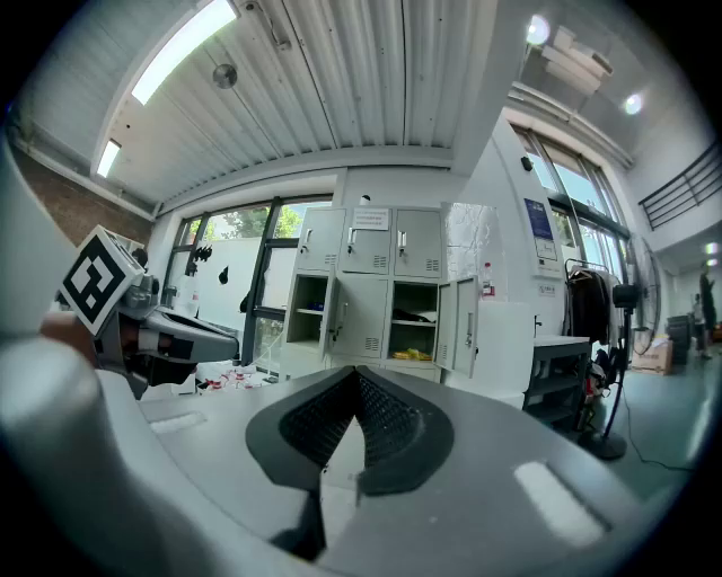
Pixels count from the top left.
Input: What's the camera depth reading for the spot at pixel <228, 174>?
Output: The spot at pixel <228, 174> appears at a camera distance of 1843 millimetres.
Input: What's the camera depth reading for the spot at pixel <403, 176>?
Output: The spot at pixel <403, 176> appears at a camera distance of 1497 millimetres.
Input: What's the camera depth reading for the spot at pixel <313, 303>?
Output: The spot at pixel <313, 303> appears at a camera distance of 1142 millimetres.
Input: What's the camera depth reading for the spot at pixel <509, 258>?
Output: The spot at pixel <509, 258> appears at a camera distance of 1160 millimetres.
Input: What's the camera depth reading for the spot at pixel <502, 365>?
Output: The spot at pixel <502, 365> appears at a camera distance of 663 millimetres.
